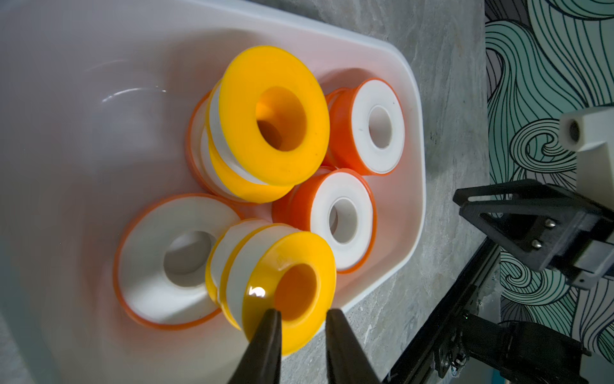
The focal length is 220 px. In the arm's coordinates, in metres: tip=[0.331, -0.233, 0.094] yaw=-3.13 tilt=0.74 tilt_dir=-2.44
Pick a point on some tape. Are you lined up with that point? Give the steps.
Tape: at (163, 296)
Spot straight below the gripper: (297, 311)
Offset right in the image ≈ -0.050 m
Offset up in the image ≈ -0.001 m
Image right, in the arm's axes = (cos(yaw), sin(yaw)) = (cos(-3.13), sin(-3.13)) = (-1.000, -0.012)
Image up, in the arm's axes = (-sin(yaw), cos(yaw)) = (0.012, -1.000)
Move = offset right * image right + offset up * image up = -0.050 * (-1.000, -0.012) + (-0.001) * (0.012, -1.000) = (0.050, 0.002) m
New position = tip + move = (0.331, -0.233) + (0.050, 0.002) = (0.381, -0.231) m
Length of the move = sqrt(0.050^2 + 0.002^2) = 0.050 m
Lined up (within 0.02 m)? 0.050 >= 0.02, so no
